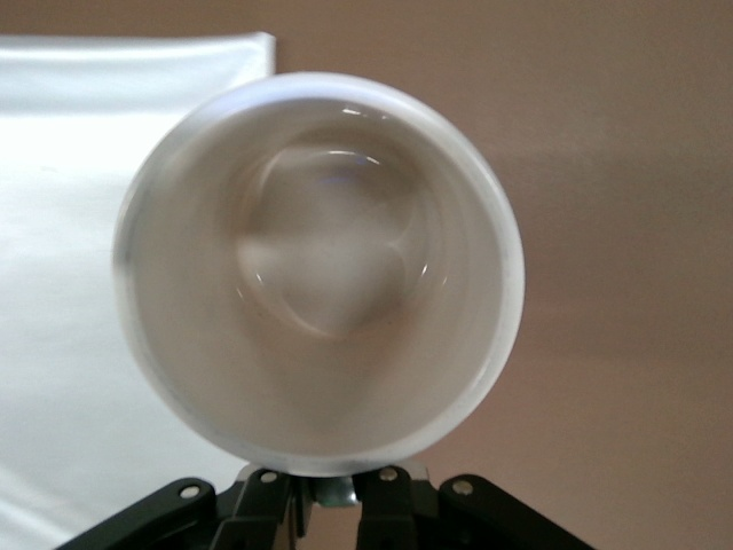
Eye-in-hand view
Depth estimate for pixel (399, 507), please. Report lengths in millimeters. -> 100
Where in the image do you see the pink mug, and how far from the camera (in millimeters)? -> not in view
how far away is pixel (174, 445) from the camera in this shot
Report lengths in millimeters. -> 225
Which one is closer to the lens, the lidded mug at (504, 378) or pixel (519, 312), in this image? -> not in view
